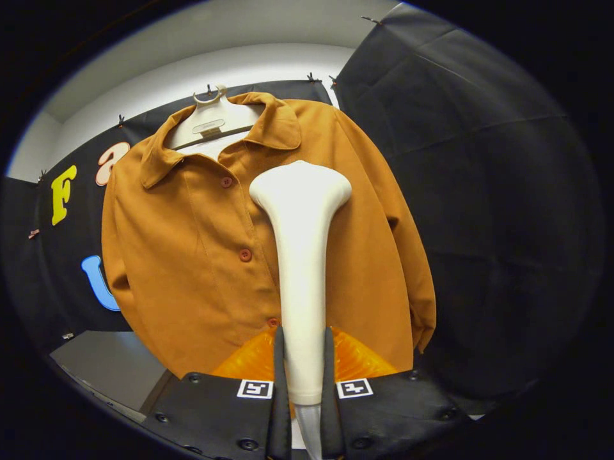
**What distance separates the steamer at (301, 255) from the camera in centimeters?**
About 15.5 cm.

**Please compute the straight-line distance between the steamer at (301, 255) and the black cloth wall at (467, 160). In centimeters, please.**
About 56.6 cm.

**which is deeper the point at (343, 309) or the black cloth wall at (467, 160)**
The black cloth wall at (467, 160).

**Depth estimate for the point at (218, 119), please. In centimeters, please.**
About 25.3 cm.

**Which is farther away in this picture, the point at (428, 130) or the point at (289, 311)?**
The point at (428, 130).

